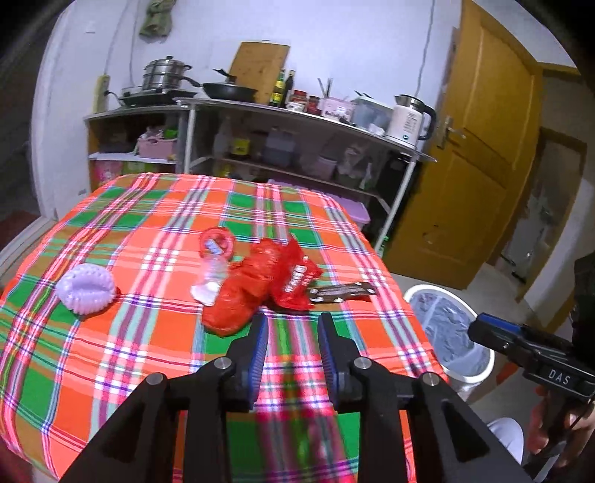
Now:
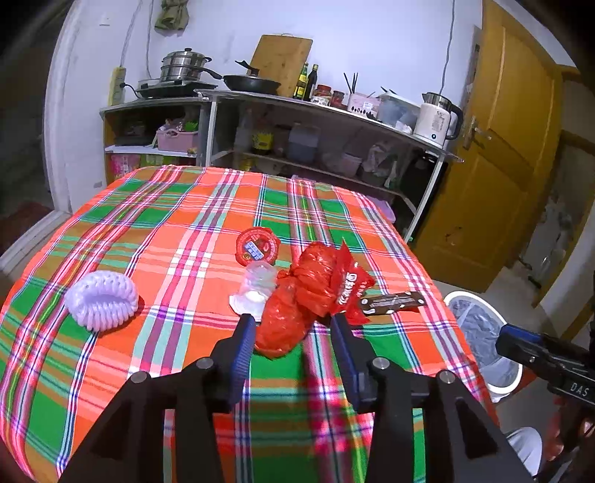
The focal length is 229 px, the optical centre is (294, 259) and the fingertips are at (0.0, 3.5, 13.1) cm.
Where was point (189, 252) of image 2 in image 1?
[160, 250]
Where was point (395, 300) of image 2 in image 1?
[343, 289]
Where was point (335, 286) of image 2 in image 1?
[281, 276]
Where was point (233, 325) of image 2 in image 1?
[192, 309]
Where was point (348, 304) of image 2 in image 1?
[294, 292]
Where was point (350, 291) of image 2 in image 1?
[298, 281]
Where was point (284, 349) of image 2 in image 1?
[233, 328]
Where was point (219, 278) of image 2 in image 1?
[184, 272]
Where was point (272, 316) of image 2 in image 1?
[221, 299]
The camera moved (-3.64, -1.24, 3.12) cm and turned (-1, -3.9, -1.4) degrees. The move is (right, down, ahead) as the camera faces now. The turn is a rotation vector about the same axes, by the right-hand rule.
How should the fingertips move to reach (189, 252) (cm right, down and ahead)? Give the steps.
Same point in image 1: (160, 250)
Lens distortion: too large to triangulate
Estimated depth ≈ 24.2 cm
Right of the camera ≈ -12.1 cm
Down from the camera ≈ -0.9 cm
From the fingertips = (right, down, depth) - fingertips = (-12.1, -0.9, 24.2) - (0.0, 3.5, 13.1) = (-12.1, -4.4, 11.1) cm
If I closed now, would that point be between the fingertips? no
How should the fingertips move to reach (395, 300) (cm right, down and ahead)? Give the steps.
Same point in image 1: (343, 289)
Lens distortion: too large to triangulate
Estimated depth ≈ 24.0 cm
Right of the camera ≈ 11.4 cm
Down from the camera ≈ 4.6 cm
From the fingertips = (right, down, depth) - fingertips = (11.4, 4.6, 24.0) - (0.0, 3.5, 13.1) = (11.4, 1.1, 10.9) cm
If I closed now, would that point be between the fingertips? no
